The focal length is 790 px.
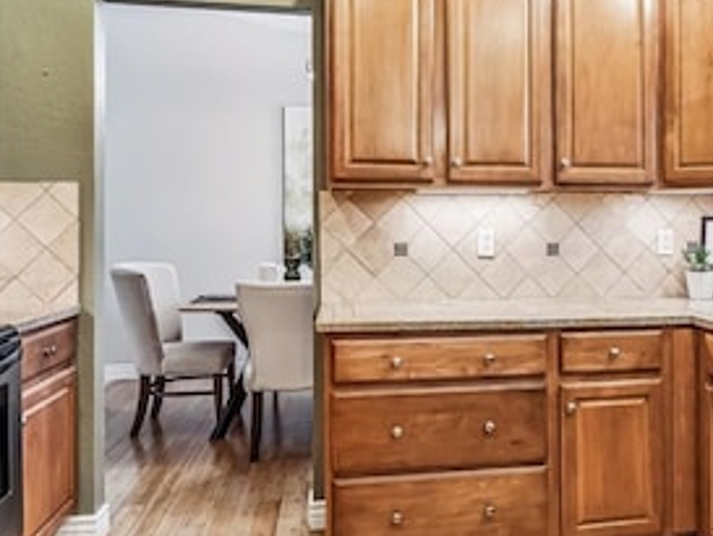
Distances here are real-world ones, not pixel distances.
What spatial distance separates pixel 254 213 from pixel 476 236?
11.5 ft

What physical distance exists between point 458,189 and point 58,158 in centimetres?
155

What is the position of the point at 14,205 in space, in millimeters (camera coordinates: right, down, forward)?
(-1279, -255, 3257)

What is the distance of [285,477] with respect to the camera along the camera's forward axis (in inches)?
159

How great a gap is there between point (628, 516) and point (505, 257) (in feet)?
3.63

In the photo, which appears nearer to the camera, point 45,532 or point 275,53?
point 45,532

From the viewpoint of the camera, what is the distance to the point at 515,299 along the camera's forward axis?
3229 millimetres

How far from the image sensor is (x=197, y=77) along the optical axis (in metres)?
6.43

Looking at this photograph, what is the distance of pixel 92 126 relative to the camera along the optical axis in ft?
10.6

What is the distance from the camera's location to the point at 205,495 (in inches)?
150

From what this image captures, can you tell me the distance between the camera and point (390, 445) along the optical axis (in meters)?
2.69

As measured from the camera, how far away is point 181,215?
648cm

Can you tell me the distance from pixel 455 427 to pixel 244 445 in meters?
2.19

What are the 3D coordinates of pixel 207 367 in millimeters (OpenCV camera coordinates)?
(-796, 539, 4673)

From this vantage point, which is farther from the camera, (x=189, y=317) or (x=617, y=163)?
(x=189, y=317)

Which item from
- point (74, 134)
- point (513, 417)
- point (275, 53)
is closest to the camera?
point (513, 417)

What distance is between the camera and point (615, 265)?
328cm

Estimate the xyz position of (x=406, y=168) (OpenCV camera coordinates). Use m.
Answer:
(0.20, -0.38, 2.93)

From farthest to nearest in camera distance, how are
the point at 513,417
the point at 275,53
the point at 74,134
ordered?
the point at 275,53 > the point at 74,134 > the point at 513,417

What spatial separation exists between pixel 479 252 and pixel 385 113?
73cm

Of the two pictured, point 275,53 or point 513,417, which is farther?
point 275,53

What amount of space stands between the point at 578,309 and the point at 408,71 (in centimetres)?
109

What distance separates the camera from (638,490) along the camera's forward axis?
2.71 metres
